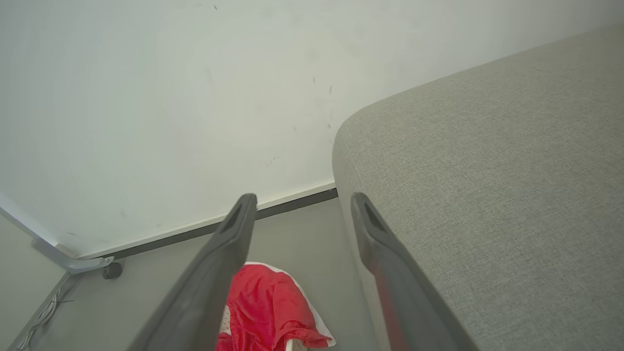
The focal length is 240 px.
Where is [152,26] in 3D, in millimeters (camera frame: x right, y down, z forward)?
(-351, -371, 505)

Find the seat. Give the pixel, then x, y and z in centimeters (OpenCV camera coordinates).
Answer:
(487,195), at (16.5, 0.1, 22.1)

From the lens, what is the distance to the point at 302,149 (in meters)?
0.695

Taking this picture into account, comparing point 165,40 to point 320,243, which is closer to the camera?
point 165,40

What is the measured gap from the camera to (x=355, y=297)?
0.548 m

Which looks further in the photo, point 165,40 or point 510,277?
point 165,40

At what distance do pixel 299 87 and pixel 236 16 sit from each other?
0.641 feet

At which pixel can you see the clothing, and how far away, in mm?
[265,302], 464 mm

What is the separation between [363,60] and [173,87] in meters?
0.472

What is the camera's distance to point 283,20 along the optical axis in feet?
1.667

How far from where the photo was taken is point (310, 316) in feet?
1.397

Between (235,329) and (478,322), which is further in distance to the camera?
(235,329)

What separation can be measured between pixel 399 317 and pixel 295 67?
0.608m

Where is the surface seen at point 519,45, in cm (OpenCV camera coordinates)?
(49.2, -35.4, 53.5)

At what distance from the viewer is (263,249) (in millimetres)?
752

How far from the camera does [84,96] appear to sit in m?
0.589

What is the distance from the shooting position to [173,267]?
0.824 m

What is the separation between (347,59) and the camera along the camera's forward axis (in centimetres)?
55.6

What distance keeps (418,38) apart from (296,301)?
62.1cm
